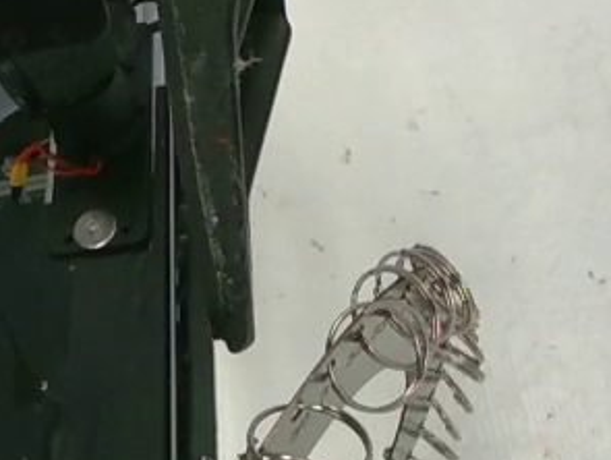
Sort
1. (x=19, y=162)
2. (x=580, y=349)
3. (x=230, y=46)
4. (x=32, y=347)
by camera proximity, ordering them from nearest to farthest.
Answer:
(x=230, y=46) < (x=580, y=349) < (x=32, y=347) < (x=19, y=162)

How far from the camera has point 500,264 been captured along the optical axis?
0.472m

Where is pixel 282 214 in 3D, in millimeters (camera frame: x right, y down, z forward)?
(-15, -10, 512)

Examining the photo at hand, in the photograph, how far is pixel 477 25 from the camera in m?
0.558

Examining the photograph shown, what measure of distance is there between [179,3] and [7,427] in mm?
417

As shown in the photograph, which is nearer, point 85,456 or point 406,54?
point 85,456

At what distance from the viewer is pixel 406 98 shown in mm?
540

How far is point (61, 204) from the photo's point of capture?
532mm

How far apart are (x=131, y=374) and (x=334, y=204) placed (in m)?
0.159

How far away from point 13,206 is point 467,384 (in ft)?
1.023

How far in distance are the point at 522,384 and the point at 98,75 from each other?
0.951ft

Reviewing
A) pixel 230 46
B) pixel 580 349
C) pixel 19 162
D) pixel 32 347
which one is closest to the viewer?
pixel 230 46

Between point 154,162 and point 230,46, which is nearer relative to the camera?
point 230,46

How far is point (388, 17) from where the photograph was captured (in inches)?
22.69

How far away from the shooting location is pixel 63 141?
529mm

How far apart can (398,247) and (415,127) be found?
0.283ft

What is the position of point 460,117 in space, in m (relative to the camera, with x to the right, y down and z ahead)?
(0.096, -0.072, 0.524)

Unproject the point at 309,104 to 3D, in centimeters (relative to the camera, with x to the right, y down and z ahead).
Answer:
(0.2, -8.5, 55.1)

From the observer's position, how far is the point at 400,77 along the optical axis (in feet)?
1.797

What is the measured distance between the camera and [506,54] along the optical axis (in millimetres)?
542

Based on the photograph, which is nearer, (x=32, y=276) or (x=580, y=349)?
(x=580, y=349)

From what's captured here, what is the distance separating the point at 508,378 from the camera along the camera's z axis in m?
0.440

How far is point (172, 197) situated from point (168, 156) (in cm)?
3.1
